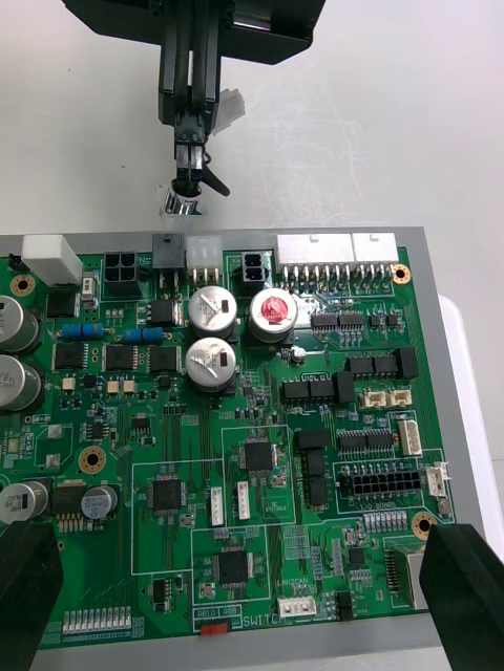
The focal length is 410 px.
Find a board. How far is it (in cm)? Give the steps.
Pixel: (310, 501)
Edge pixels: (210, 275), (237, 630)
Span in pixels = sqrt((237 - 210)^2 + (630 - 275)^2) = 356 px
Physical span ≈ 12.6 cm
Distance = focal length * physical span / span in pixels = 410 * 12.6 / 356 = 14.5 cm
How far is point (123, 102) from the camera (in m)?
0.374
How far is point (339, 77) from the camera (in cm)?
40.4
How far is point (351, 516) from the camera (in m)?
0.146
